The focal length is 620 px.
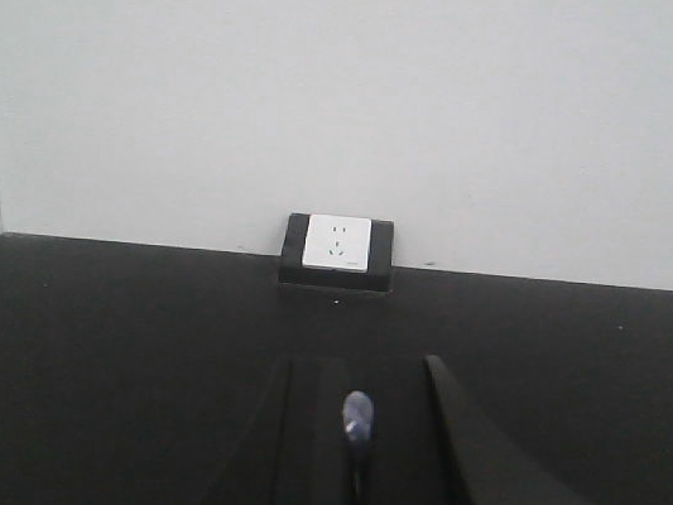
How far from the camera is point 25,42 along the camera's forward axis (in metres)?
0.80

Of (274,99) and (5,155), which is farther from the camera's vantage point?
(5,155)

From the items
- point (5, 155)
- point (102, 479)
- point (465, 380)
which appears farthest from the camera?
point (5, 155)

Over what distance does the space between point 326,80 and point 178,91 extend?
0.628 ft

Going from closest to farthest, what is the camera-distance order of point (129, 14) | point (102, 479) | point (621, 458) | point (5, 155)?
point (102, 479), point (621, 458), point (129, 14), point (5, 155)

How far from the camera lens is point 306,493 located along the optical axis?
0.08 meters

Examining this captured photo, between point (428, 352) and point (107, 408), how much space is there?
0.32 meters

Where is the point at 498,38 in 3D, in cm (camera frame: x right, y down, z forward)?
(19.4, -25.8, 74.0)

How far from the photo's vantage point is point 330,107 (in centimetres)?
79.2

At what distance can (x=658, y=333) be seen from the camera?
0.72 metres

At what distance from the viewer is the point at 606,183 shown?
0.79 m

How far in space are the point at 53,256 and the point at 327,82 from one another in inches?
16.73

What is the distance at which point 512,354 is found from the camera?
66.4cm

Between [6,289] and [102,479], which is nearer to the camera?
[102,479]

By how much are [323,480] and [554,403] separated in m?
0.55

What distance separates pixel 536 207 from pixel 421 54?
24.9 cm

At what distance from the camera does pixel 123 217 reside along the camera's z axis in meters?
0.88

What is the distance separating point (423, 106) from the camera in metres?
0.78

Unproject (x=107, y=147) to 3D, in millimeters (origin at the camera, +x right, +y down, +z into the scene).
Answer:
(-304, -141, 843)

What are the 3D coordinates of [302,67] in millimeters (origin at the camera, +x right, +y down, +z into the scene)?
(-43, -232, 777)

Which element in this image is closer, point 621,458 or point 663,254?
point 621,458

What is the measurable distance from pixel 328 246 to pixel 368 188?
0.314ft

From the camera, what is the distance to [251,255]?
0.88m
